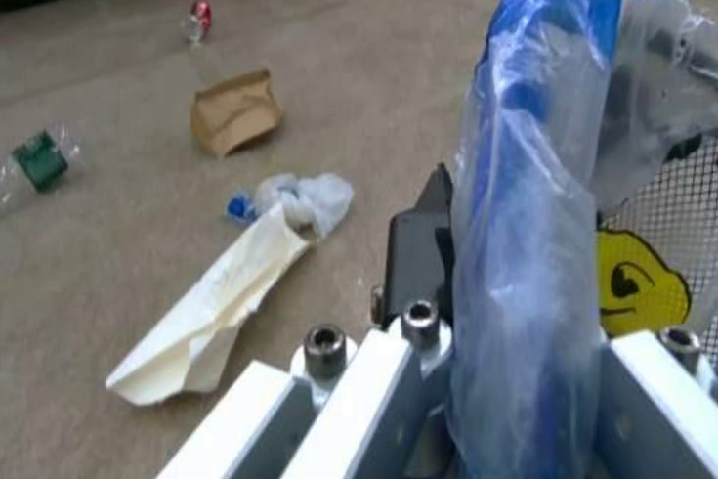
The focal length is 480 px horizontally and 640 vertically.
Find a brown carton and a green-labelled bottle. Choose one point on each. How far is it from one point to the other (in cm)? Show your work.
Brown carton: pixel (234, 110), depth ≈ 84.5 cm
Green-labelled bottle: pixel (22, 173), depth ≈ 77.5 cm
Gap across the image ≈ 33.7 cm
Depth gap = 84.5 - 77.5 = 7.0 cm
Distance = √(gap across the image² + depth gap²) = √(33.7² + 7.0²) = 34.4 cm
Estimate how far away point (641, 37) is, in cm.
15.3
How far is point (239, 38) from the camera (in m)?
1.26
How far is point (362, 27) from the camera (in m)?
1.27
